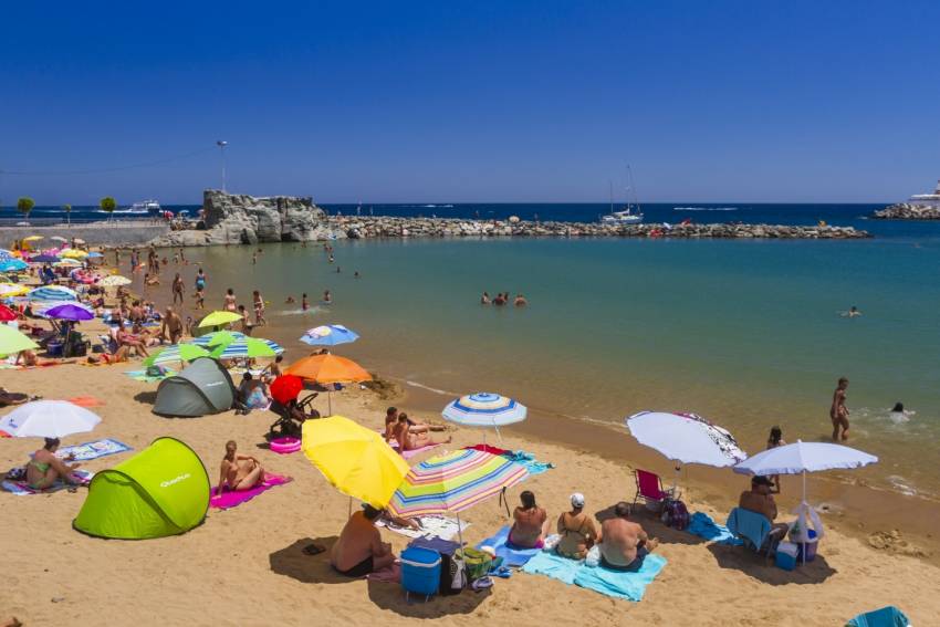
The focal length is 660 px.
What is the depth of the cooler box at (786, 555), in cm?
769.1
